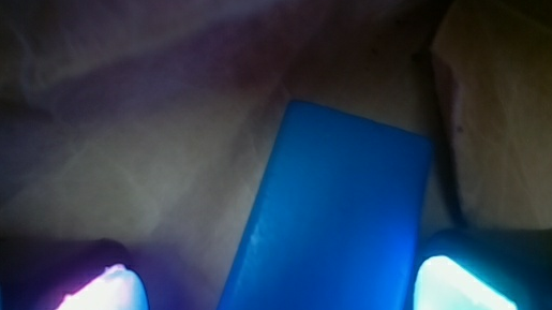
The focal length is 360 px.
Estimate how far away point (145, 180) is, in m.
0.072
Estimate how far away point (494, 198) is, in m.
0.073
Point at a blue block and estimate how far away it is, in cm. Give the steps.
Position in the image: (317, 254)
Opposite edges: (240, 244), (405, 292)
Size in the image = sqrt((405 - 240)^2 + (292 - 244)^2) = 172 px
Physical size ≈ 2.9 cm
Distance from the camera = focal length * physical size / size in the image = 360 * 2.9 / 172 = 6.1 cm
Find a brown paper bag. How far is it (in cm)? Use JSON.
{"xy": [158, 148], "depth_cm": 7.3}
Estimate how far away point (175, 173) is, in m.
0.074
